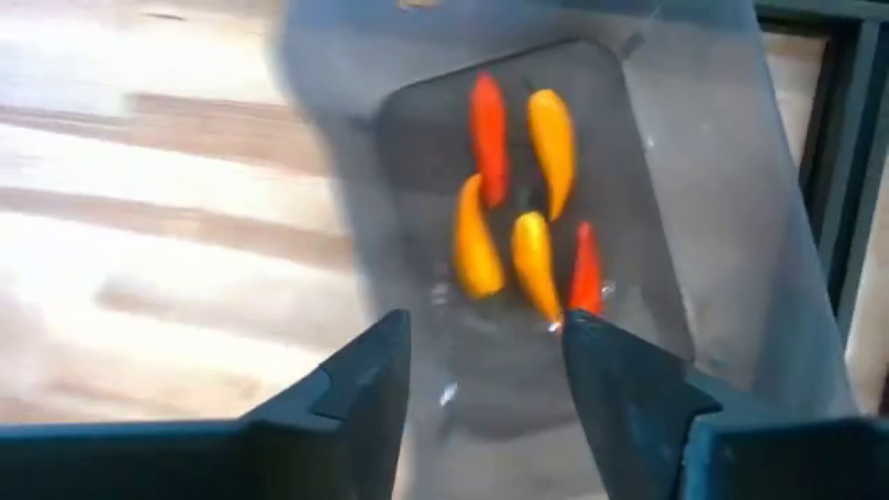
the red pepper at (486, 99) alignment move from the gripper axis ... 0.4 centimeters right and 4.8 centimeters up
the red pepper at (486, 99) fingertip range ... 13.0 centimeters
